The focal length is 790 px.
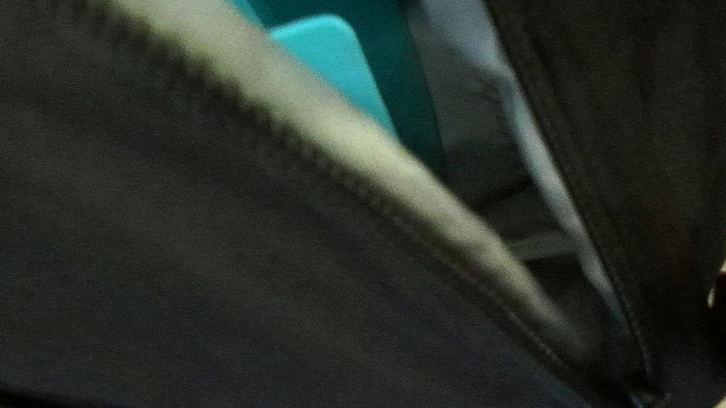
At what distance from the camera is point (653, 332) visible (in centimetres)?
13.9

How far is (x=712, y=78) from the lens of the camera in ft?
0.629

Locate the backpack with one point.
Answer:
[260, 291]

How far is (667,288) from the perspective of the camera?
5.42 inches

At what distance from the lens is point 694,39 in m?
0.185

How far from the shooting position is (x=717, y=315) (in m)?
0.142
